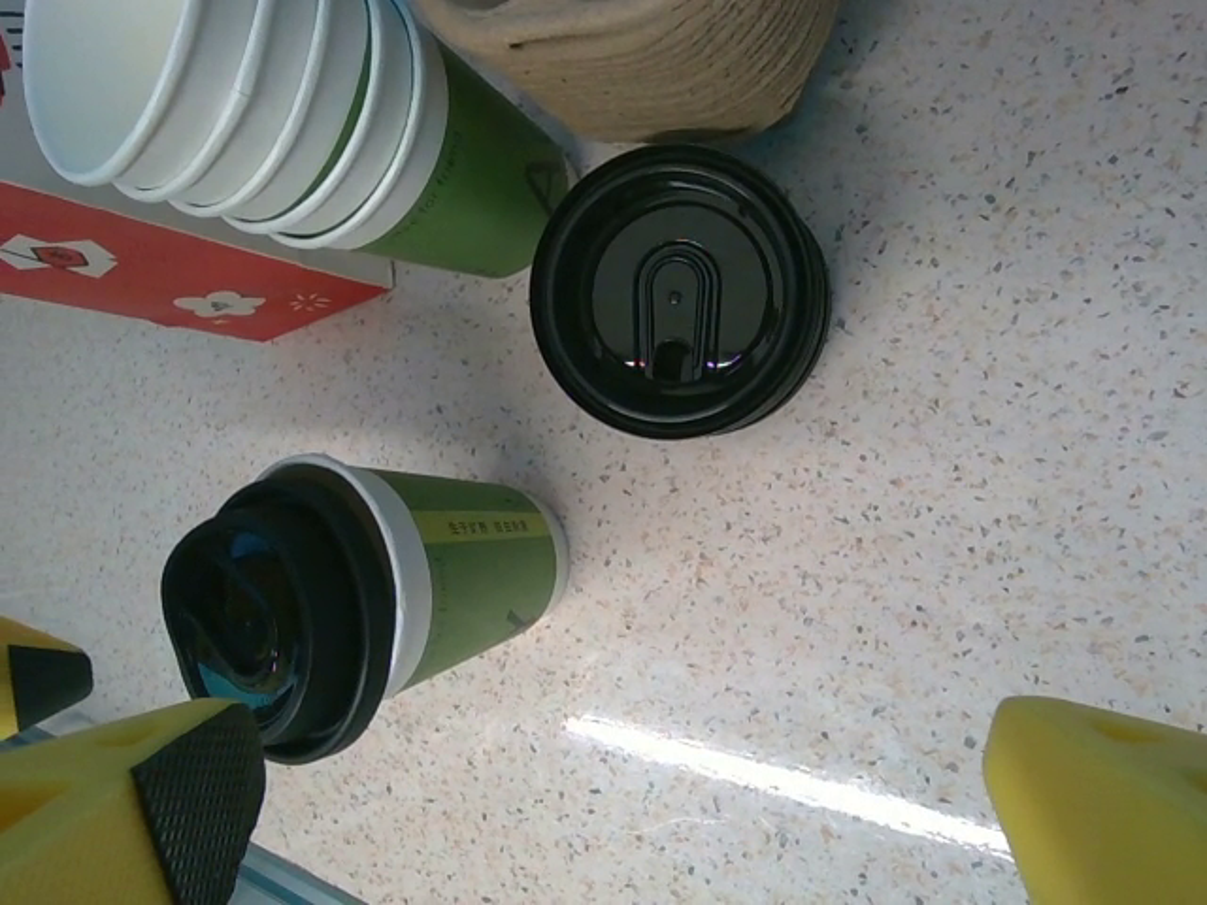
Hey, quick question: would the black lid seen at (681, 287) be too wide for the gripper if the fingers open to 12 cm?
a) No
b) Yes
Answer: a)
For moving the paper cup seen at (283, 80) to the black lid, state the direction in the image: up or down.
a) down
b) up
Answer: a)
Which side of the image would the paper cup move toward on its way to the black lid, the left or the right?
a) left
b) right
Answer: b)
